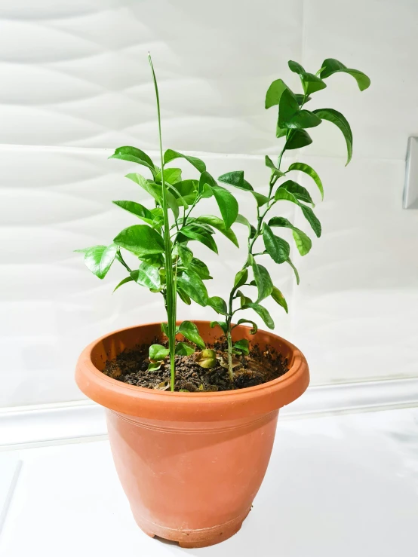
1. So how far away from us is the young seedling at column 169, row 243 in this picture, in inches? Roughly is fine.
17 inches
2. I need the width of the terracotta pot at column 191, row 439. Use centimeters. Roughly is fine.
20 centimeters
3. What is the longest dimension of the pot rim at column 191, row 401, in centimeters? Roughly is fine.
19 centimeters
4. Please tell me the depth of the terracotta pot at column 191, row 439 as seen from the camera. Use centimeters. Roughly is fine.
43 centimeters
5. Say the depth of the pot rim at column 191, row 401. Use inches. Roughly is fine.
16 inches
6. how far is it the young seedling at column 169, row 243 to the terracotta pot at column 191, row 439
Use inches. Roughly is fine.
6 inches
